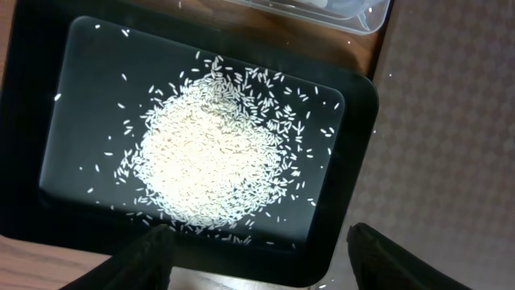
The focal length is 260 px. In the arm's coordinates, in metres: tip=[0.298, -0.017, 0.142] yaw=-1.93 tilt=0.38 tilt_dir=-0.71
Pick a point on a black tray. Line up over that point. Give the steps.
Black tray: pixel (35, 221)
Where the gripper would land: (236, 166)
Gap right in the picture ≈ -0.163 m
Gap up in the picture ≈ -0.042 m
Picture right, in the arm's axes = (cos(yaw), sin(yaw)) = (cos(-1.93), sin(-1.93)) = (-0.352, -0.936)
Picture up, in the arm's axes = (-sin(yaw), cos(yaw)) = (0.936, -0.352)
Move = gap right × picture right + gap up × picture up = -0.163 × (-0.352, -0.936) + (-0.042) × (0.936, -0.352) = (0.018, 0.167) m
Goal = tip + move = (0.298, -0.017) + (0.018, 0.167) = (0.316, 0.150) m
Distance to move = √(0.018² + 0.167²) = 0.168 m
Lined up before moving (within 0.02 m)? 0.168 ≥ 0.02, so no
